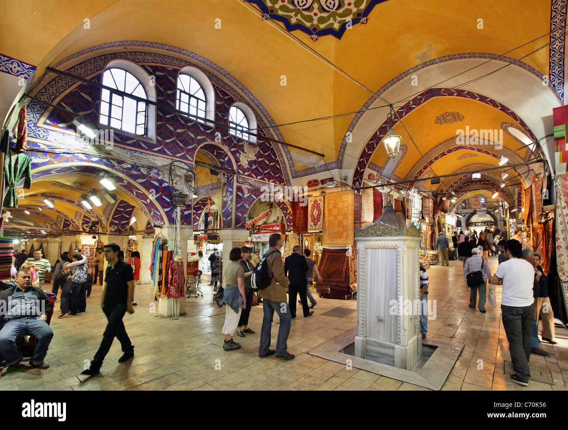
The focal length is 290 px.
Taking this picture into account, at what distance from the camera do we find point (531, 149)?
28.6ft

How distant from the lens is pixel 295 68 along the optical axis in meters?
8.46

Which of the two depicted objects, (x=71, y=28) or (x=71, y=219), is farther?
(x=71, y=219)

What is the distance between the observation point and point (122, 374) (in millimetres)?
3559

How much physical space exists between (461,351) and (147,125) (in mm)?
8076

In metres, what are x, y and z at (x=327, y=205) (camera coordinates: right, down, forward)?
(1.54, -0.35, 10.38)

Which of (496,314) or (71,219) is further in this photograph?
(71,219)

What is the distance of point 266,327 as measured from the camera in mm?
4098

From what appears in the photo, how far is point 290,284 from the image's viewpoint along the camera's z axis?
6.13 metres

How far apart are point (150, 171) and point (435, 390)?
274 inches

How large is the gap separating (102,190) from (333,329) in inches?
367

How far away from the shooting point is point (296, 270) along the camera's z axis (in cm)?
625

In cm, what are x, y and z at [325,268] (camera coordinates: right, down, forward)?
(140, 177, 980)

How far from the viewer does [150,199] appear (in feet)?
23.3

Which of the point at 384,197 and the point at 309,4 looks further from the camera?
the point at 384,197

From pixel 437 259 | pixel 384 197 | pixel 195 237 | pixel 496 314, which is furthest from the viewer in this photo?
pixel 437 259

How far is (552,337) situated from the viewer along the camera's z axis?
4.60 metres

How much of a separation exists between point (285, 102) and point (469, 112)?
6475 mm

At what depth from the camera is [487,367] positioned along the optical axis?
3.68 meters

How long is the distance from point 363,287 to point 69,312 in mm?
7362

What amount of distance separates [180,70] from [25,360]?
721cm

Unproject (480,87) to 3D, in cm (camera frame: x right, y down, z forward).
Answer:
(496, -322, 739)
